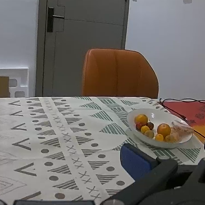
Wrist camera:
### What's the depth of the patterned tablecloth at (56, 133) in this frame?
20.2in

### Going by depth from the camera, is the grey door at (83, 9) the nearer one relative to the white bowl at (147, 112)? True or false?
false

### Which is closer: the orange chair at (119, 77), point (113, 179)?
point (113, 179)

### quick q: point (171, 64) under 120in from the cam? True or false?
true

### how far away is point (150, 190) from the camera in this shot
2.9in

